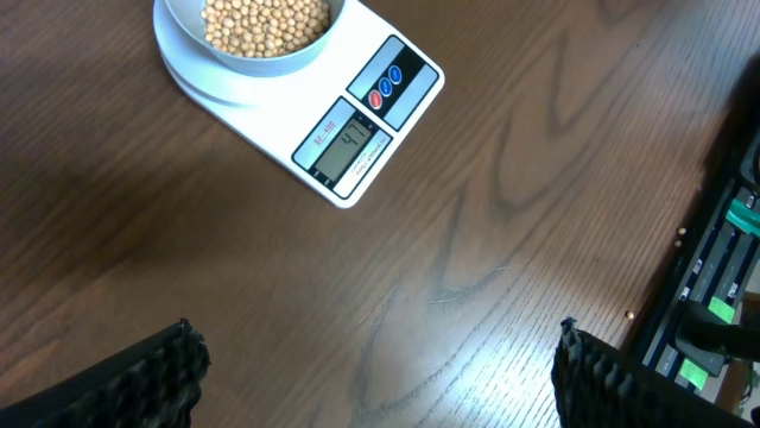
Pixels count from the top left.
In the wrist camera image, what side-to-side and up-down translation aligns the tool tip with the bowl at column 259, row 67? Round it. Correction is 3 inches left and 2 inches up.
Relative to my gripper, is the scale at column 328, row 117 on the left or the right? Left, I think.
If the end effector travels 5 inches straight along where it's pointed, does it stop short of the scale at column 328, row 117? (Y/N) Y
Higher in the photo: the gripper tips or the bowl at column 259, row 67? In the photo, the bowl at column 259, row 67 appears higher than the gripper tips.
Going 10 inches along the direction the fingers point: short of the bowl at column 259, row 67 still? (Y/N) N
